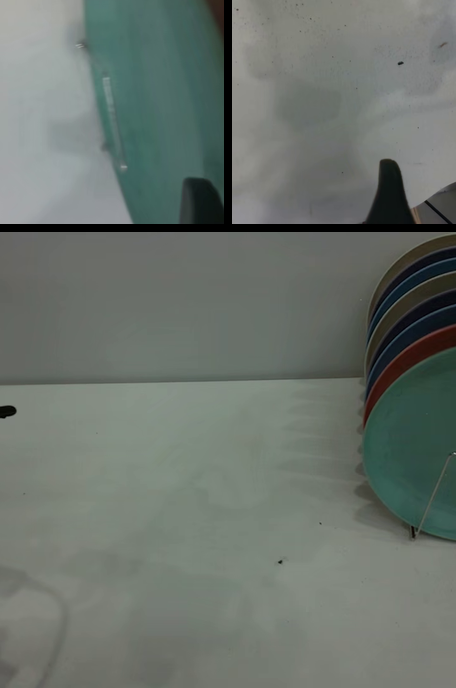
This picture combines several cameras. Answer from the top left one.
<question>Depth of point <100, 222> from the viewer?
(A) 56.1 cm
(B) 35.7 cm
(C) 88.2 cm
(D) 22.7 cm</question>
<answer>B</answer>
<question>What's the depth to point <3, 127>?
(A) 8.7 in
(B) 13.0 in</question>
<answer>B</answer>
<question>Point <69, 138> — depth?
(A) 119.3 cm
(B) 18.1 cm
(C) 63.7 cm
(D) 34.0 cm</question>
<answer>D</answer>
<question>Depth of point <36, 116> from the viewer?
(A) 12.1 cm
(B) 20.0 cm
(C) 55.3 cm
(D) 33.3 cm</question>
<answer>D</answer>
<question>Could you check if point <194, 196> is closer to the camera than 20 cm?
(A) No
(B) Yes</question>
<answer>B</answer>
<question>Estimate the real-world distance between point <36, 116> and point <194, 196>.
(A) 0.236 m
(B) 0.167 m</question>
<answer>A</answer>
